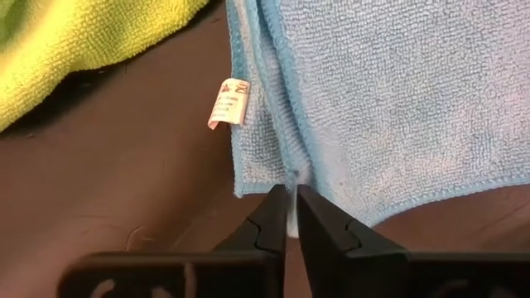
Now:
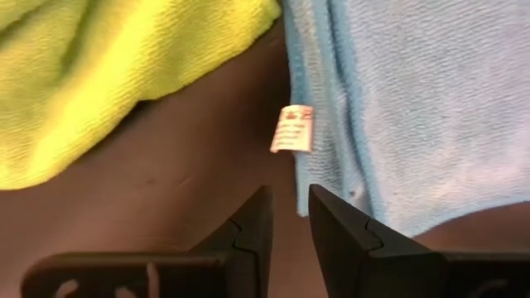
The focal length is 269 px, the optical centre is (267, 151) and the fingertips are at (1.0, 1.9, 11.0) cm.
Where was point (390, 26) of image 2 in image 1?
[323, 3]
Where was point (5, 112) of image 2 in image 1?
out of view
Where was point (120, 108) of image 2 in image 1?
[52, 70]
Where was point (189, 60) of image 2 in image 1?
[129, 32]
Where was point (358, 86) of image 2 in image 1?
[289, 54]
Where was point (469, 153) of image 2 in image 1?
[405, 140]
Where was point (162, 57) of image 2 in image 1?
[96, 22]
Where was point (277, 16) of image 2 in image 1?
out of view
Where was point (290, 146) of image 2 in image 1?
[223, 120]
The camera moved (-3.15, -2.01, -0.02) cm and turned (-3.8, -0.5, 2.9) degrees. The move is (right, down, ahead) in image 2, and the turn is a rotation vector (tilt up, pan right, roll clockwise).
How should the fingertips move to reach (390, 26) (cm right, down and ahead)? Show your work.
Same point in image 1: (323, 3)
Lens distortion: small
Corrected for the turn = (323, 3) rotated by (3.8, 0.5, -2.9) degrees = (319, -24)
Shift in x = 319 − 390 = -71 px
Pixels from centre = 319 − 267 = 52 px
Depth = (focal length × move right − pixels from centre × move ahead) ÷ shift = (269 × (-3.15) − 52 × (-0.02)) ÷ (-71) = (-847.35 − (-1.04)) ÷ (-71) = -846.31 ÷ (-71) = 11.9 cm
Right of the camera = (x − centre x) × depth ÷ focal length = (390 − 267) × 11.9 ÷ 269 = 5.4 cm
Down from the camera = (y − centre y) × depth ÷ focal length = (26 − 151) × 11.9 ÷ 269 = -5.5 cm
Offset = (right, down, depth) − fingertips = (5.4, -5.5, 11.9) − (1.0, 1.9, 11.0) = (4.4, -7.4, 0.9) cm
Between the fingers? no
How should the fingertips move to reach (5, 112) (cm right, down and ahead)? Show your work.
Same point in image 1: out of view, so can't triangulate
Depth ≈ 11.3 cm
Right of the camera = (x − centre x) × depth ÷ focal length = (5 − 267) × 11.3 ÷ 269 = -11.0 cm
Down from the camera = (y − centre y) × depth ÷ focal length = (112 − 151) × 11.3 ÷ 269 = -1.6 cm
Offset = (right, down, depth) − fingertips = (-11.0, -1.6, 11.3) − (1.0, 1.9, 11.0) = (-12.0, -3.5, 0.3) cm
Between the fingers? no
